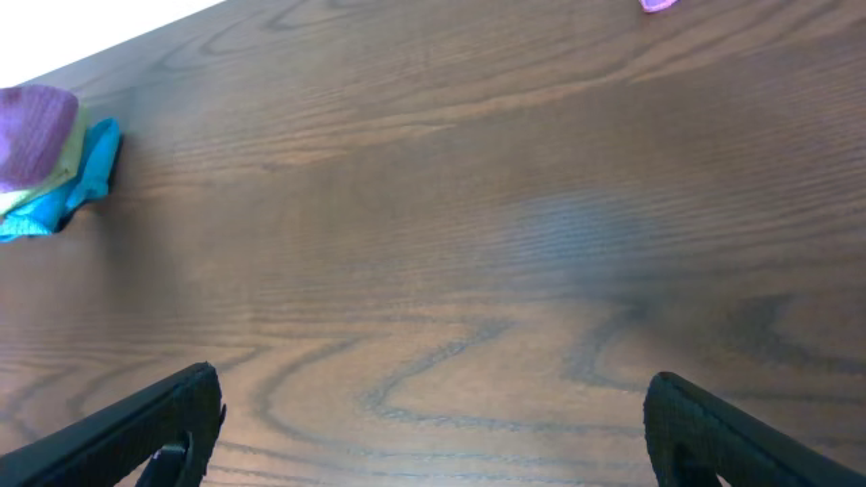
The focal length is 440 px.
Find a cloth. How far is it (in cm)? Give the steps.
Pixel: (34, 218)
Edge pixels: (27, 235), (120, 138)
Size in the image = sqrt((120 - 27)^2 + (235 - 138)^2) = 134 px
True size: about 15.4 cm
Distance from the camera = focal length * true size / size in the image = 440 * 15.4 / 134 = 50.6 cm
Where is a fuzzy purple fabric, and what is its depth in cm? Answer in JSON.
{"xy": [37, 107], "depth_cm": 49.5}
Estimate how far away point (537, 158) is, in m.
0.341
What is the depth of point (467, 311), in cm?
30.8
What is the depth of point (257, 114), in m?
0.492
